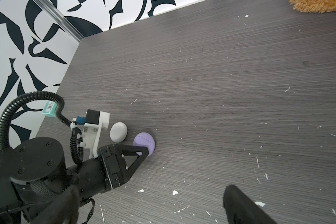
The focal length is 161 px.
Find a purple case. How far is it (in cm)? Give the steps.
Pixel: (145, 142)
Opposite edges: (136, 135), (154, 149)
Size in the image = sqrt((154 - 136)**2 + (149 - 135)**2) = 23 px
Physical size ~ 4.9 cm
Depth = focal length * physical size / size in the image = 161 * 4.9 / 23 = 34.3 cm
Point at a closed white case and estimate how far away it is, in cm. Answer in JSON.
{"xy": [119, 132], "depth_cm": 41.1}
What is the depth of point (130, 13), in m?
0.66
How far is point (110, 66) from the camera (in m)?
0.59
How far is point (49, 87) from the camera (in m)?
0.74
